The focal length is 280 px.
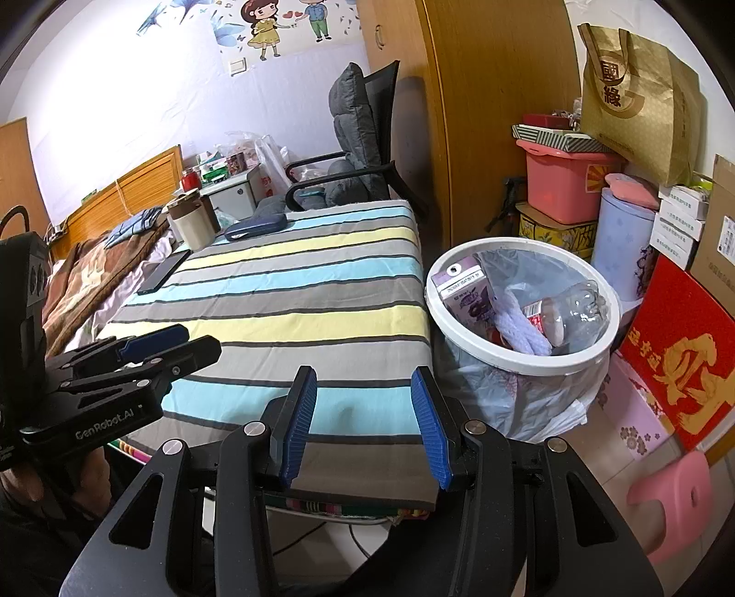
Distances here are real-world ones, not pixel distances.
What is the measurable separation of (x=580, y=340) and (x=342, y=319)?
0.261m

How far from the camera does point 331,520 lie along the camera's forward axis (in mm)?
148

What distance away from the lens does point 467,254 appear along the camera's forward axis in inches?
14.44

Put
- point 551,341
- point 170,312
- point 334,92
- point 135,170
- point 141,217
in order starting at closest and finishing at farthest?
point 551,341
point 170,312
point 334,92
point 141,217
point 135,170

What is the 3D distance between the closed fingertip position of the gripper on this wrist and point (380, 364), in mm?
114

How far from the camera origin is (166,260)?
56.3 cm

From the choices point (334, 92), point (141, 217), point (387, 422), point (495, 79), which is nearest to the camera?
point (387, 422)

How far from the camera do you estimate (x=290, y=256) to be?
1.453ft

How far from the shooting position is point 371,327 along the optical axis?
11.02 inches

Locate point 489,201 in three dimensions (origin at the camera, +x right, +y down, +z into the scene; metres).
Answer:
(0.383, -0.303, 0.730)

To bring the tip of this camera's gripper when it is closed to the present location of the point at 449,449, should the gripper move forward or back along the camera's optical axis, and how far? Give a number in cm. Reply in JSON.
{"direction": "back", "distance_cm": 5.9}

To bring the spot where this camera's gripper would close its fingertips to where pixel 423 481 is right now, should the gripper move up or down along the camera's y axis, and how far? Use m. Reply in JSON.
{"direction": "down", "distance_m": 0.080}

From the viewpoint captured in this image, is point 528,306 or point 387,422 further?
point 528,306

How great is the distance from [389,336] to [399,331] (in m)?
0.012

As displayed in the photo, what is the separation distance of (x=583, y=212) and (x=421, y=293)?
0.614 m

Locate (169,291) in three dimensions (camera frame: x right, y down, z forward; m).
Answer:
(-0.350, -0.024, 0.436)

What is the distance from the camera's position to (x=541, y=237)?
64.2 cm

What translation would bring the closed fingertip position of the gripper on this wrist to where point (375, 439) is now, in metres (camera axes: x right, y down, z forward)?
(0.010, 0.061, 0.057)

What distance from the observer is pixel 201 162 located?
113.8cm

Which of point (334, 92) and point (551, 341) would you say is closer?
point (551, 341)

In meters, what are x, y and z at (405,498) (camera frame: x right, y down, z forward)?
(0.029, 0.123, 0.147)

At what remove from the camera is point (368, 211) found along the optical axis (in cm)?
53.8

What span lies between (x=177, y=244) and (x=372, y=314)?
1094mm

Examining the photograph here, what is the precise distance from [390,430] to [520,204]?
2.600 ft

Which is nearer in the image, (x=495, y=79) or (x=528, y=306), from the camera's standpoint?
(x=528, y=306)

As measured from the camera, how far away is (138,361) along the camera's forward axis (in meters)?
0.154

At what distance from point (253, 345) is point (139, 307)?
1.086 feet
